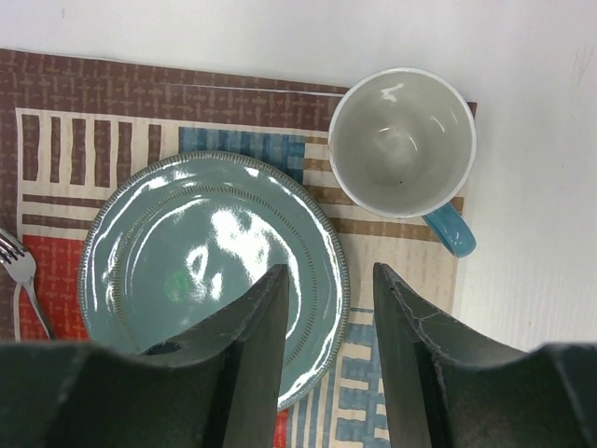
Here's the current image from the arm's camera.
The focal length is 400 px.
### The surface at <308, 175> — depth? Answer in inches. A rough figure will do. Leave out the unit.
13

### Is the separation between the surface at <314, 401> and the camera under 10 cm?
No.

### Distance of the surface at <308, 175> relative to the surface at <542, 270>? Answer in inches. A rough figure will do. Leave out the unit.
8

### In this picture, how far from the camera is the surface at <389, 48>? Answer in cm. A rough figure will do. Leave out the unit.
31

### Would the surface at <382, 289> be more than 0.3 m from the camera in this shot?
No.

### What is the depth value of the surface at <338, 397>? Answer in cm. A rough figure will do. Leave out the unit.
33

